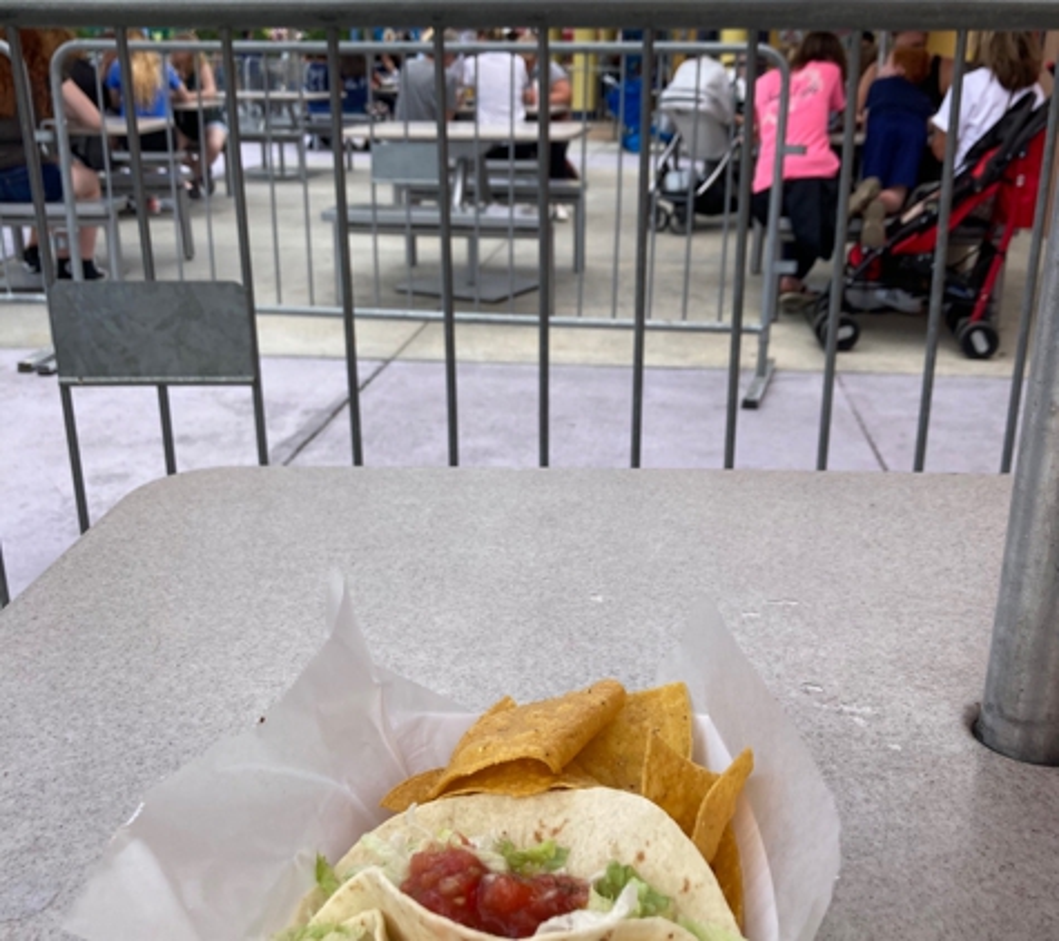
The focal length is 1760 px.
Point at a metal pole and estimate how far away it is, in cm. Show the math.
Position in the image: (939, 253)
Edge pixels: (917, 471), (962, 30)
Apparent size = sqrt((962 - 917)^2 + (471 - 30)^2) = 443 px
True size: about 60.0 cm
Distance from the camera = focal length * true size / apparent size = 1760 * 60.0 / 443 = 238.4 cm
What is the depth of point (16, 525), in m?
3.013
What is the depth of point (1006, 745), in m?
1.564
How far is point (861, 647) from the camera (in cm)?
165.8
